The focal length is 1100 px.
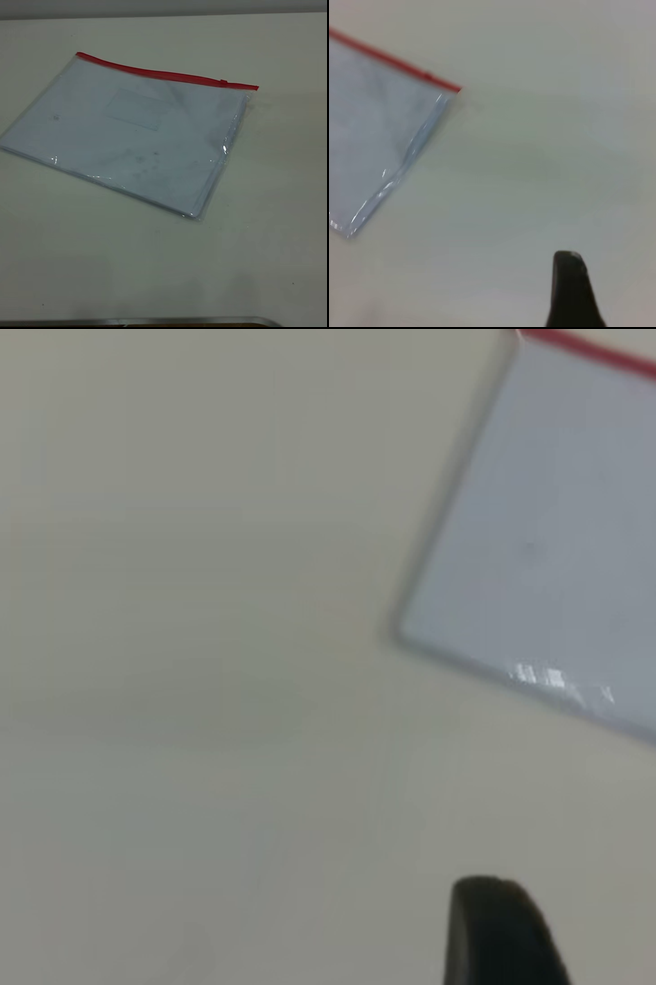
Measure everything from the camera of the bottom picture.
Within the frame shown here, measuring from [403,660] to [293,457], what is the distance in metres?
0.134

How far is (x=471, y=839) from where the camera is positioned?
51.5cm

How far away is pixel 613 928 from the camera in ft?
1.651

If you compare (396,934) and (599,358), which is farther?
(599,358)

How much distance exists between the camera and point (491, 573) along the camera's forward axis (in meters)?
0.580

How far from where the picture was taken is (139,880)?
0.489m

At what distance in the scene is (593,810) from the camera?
0.528 meters

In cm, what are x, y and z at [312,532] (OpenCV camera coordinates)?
(-0.9, -6.5, 58.3)

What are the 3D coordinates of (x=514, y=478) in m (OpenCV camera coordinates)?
(0.100, -0.096, 0.609)

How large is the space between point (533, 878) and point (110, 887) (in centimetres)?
19.2

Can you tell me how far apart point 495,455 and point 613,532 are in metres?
0.076

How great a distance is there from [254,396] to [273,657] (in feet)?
0.534

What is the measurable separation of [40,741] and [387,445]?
25.0cm

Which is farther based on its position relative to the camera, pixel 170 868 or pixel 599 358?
pixel 599 358

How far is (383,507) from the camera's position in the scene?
0.594m

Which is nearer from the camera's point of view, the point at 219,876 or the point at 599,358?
the point at 219,876

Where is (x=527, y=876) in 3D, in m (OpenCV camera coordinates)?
(0.091, 0.101, 0.510)

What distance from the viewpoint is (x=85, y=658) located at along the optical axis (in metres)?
0.536

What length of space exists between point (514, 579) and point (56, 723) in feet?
0.803

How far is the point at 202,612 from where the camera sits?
555mm

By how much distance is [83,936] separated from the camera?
0.475m
